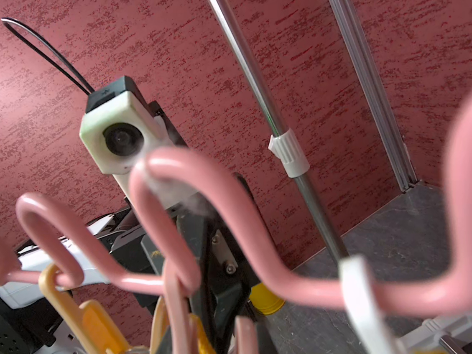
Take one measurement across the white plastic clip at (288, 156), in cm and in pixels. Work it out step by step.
Physical size: about 4.9 cm
Endpoints: (279, 136), (298, 176)
Apparent size = sqrt((298 - 279)^2 + (176 - 136)^2) = 44 px
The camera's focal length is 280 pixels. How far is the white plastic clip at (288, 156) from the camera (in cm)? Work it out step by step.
Depth = focal length * physical size / apparent size = 280 * 4.9 / 44 = 31.2 cm
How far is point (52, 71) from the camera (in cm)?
62.2
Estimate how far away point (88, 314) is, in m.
0.105
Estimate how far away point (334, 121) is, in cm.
76.2
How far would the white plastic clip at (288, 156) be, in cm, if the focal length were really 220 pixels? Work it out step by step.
Depth = focal length * physical size / apparent size = 220 * 4.9 / 44 = 24.5 cm
